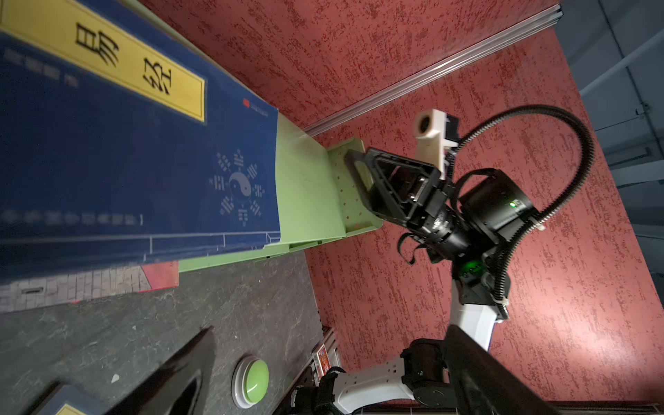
Prompt: Euclidean distance, fingertips → the yellow title label at (61,26)?
Response: Measured at the fingertips, my distance to the yellow title label at (61,26) is 0.178 m.

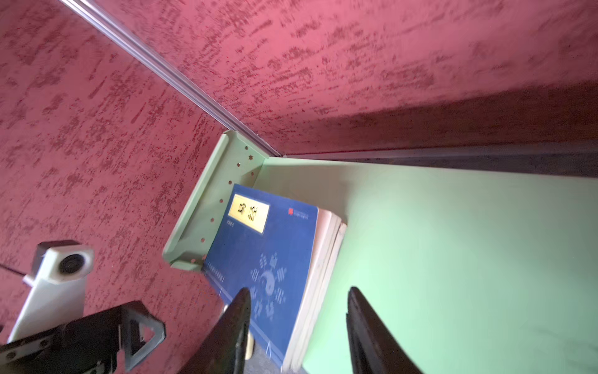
Prompt: Euclidean distance, fingertips → the close book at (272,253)?
Response: Measured at the fingertips, my distance to the close book is 0.133 m.

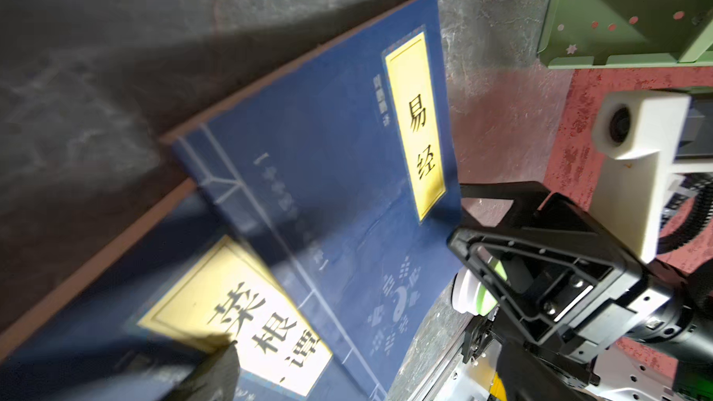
Prompt: Euclidean distance, fingertips → the blue book at (321,157)?
Response: Measured at the fingertips, my distance to the blue book at (321,157) is 0.070 m.

